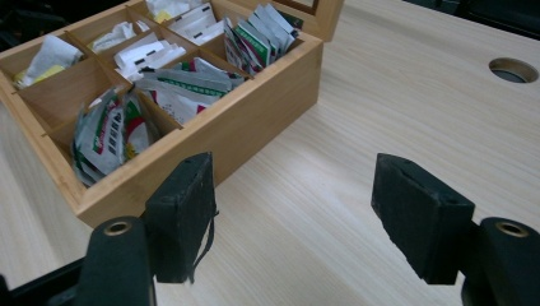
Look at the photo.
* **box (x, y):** (248, 120)
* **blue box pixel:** not in the image
